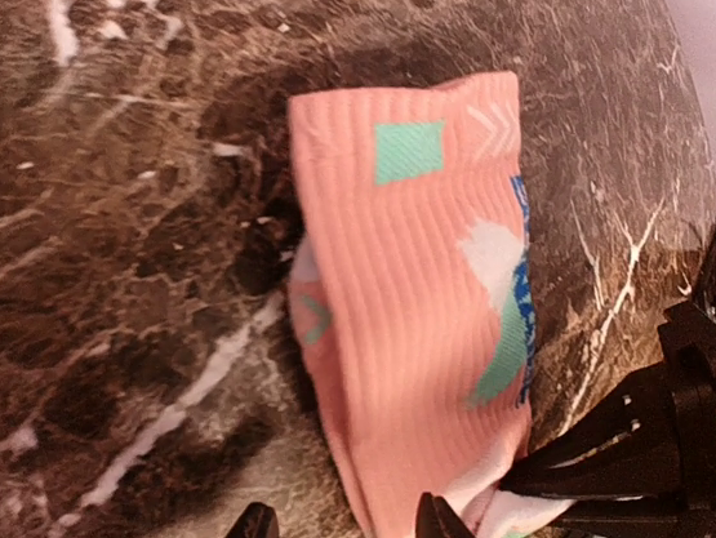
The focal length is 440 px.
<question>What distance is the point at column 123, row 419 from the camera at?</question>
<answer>10 centimetres</answer>
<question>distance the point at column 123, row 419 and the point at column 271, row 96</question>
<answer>10 centimetres</answer>
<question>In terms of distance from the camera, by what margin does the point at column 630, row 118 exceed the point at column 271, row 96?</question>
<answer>16 centimetres</answer>
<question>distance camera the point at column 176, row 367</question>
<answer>11 centimetres</answer>
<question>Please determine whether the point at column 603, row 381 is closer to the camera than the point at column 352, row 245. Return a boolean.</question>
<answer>false</answer>
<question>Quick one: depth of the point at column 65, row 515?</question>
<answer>9 centimetres</answer>
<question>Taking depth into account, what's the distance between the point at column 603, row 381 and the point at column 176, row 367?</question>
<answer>24 centimetres</answer>
